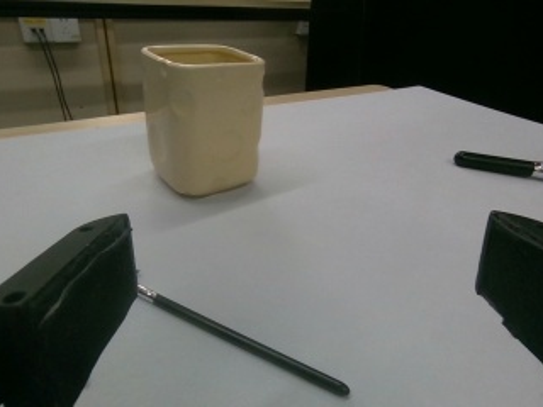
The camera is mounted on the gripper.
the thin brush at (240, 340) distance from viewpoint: 0.193 meters.
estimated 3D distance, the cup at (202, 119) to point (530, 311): 0.237 meters.
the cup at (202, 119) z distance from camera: 0.272 meters.
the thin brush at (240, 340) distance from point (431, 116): 0.505 meters.
